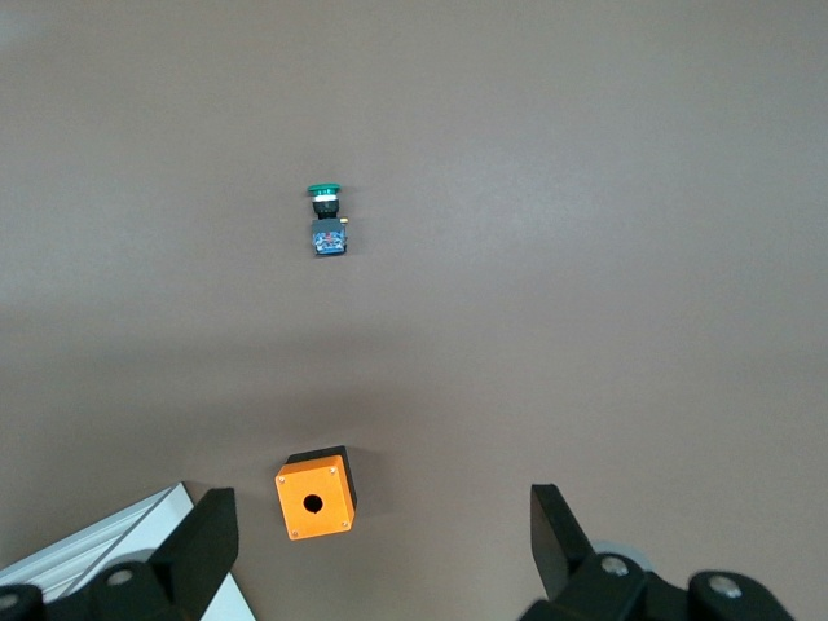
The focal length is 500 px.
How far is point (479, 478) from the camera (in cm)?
62.3
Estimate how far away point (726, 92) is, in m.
0.57
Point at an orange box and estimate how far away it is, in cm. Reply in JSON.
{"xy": [315, 485], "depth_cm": 55.8}
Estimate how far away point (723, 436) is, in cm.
61.4
